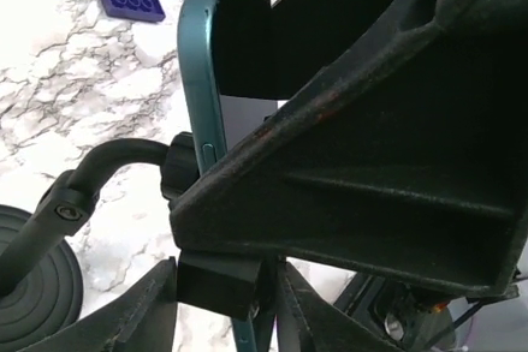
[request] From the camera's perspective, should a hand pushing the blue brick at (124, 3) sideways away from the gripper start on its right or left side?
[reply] Right.
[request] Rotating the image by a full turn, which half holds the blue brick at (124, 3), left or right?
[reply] Left.
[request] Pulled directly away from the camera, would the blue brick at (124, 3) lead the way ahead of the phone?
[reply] Yes.
